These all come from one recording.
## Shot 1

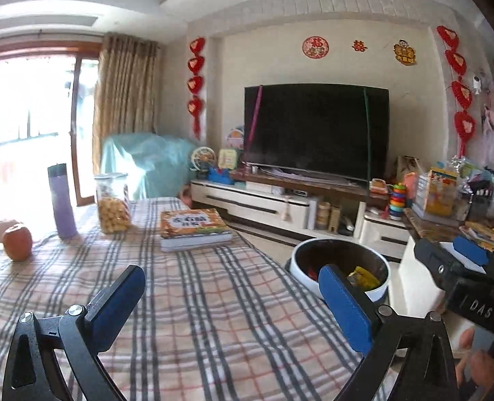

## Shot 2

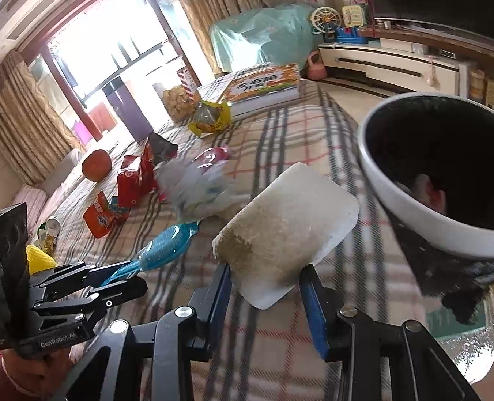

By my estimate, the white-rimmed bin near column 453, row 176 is 8.0 in from the camera.
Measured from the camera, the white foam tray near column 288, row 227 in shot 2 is 4.5 in away.
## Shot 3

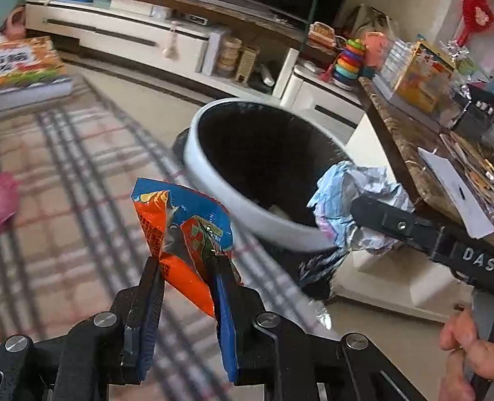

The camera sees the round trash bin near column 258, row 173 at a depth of 16.3 in.
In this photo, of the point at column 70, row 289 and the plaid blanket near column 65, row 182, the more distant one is the plaid blanket near column 65, row 182.
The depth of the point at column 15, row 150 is 7.5 in.
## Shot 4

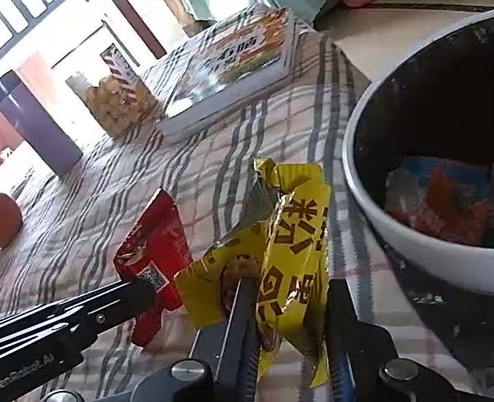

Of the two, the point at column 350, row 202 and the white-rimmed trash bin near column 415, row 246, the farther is the point at column 350, row 202.
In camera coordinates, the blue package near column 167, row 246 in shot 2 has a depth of 6.2 in.
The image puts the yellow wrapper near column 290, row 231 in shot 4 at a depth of 4.4 in.
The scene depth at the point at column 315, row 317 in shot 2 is 3.0 in.
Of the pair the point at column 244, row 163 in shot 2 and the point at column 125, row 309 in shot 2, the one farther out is the point at column 244, row 163 in shot 2.
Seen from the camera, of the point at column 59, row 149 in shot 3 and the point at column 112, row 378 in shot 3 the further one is the point at column 59, row 149 in shot 3.
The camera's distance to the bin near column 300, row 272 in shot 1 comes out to 12.8 in.
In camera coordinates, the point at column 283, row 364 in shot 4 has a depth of 7.0 in.
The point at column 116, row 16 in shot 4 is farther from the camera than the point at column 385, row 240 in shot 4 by 91.7 in.
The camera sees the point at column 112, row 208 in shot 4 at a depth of 16.4 in.
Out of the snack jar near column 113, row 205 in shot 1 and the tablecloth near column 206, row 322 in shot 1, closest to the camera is the tablecloth.
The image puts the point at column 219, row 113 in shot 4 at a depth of 16.3 in.
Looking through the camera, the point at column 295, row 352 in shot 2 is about 4.1 in away.
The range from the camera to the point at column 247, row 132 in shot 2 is 11.3 in.
